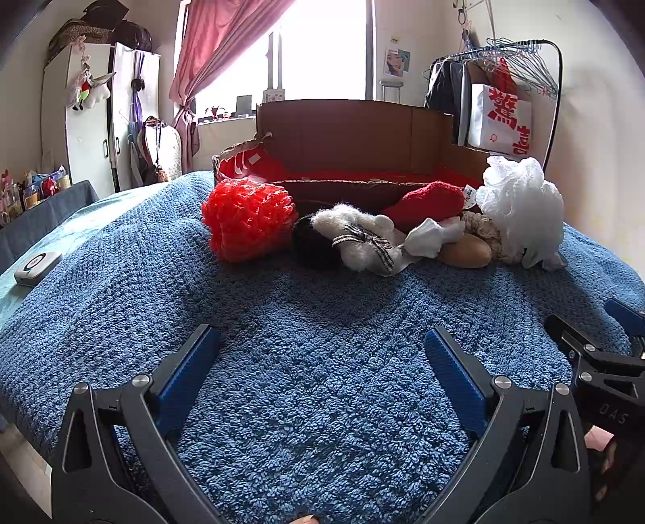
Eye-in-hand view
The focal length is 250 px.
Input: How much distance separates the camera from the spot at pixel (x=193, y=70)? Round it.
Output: About 146 cm.
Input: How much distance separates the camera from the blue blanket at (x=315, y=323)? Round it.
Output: About 11 cm.
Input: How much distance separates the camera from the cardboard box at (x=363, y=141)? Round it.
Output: About 42 cm.
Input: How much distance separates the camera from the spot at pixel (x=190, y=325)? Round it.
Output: About 11 cm.
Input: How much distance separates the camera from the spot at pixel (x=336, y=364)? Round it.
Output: About 9 cm.
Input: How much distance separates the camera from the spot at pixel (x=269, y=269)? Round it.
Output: About 15 cm.
